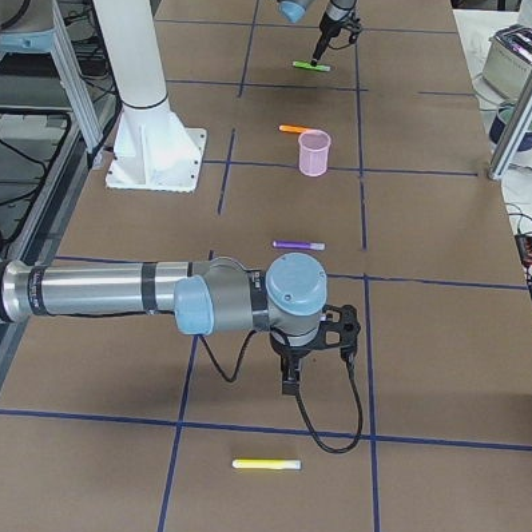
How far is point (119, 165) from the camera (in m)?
1.46
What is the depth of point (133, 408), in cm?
104.8
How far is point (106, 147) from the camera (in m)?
1.45
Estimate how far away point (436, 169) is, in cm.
147.4
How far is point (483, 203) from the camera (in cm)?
139.3
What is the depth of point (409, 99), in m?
1.68
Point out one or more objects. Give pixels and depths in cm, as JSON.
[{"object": "yellow highlighter pen", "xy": [277, 464], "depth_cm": 97.3}, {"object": "orange highlighter pen", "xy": [282, 127], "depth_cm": 157.1}, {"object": "white chrome toaster", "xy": [512, 54], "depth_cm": 174.5}, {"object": "pink translucent pen holder", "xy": [314, 151], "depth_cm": 139.5}]
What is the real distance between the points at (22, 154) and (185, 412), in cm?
211.0
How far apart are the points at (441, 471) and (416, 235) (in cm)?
61.1
